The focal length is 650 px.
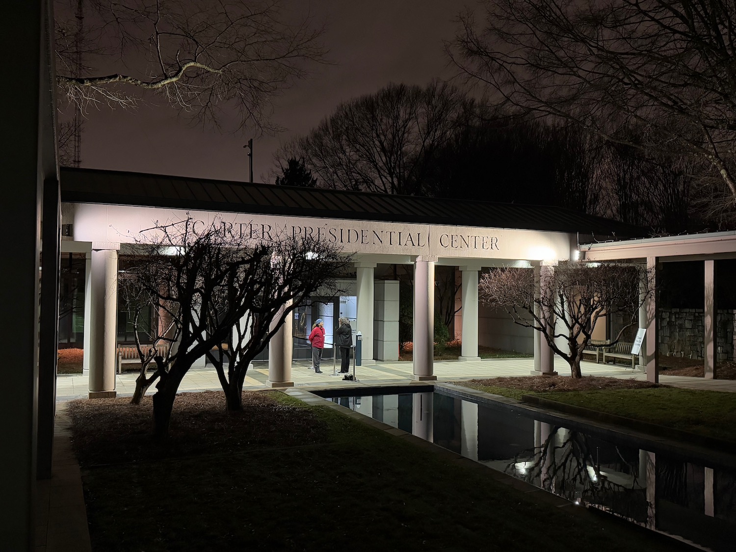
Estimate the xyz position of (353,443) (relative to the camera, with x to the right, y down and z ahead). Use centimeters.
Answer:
(-20, 236, 909)

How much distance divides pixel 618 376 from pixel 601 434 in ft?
26.4

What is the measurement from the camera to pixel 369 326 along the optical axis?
2148 centimetres

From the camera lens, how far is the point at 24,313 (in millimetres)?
2869

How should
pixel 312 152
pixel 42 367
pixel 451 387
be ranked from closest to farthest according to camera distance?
pixel 42 367
pixel 451 387
pixel 312 152

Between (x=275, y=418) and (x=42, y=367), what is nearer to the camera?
(x=42, y=367)

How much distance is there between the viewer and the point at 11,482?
9.37 feet

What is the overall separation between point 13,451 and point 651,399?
41.0 feet

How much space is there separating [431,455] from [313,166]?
31447 millimetres

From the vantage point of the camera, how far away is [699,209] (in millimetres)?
31188

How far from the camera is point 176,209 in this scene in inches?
542

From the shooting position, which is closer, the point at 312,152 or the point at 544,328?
the point at 544,328

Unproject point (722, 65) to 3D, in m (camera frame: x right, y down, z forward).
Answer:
(4.91, -2.91, 8.95)

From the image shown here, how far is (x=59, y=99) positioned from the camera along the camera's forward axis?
9.77m

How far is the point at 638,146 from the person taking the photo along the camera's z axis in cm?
1128

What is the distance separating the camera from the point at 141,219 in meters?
13.5

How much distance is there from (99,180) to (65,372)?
248 inches

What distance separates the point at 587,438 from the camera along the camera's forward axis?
35.1 ft

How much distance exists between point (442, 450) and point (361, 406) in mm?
5481

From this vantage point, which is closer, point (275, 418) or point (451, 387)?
point (275, 418)

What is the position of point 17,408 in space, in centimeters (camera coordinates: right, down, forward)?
(-156, 59, 288)

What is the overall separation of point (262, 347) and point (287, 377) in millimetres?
3500

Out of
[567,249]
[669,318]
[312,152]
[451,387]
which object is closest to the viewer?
[451,387]
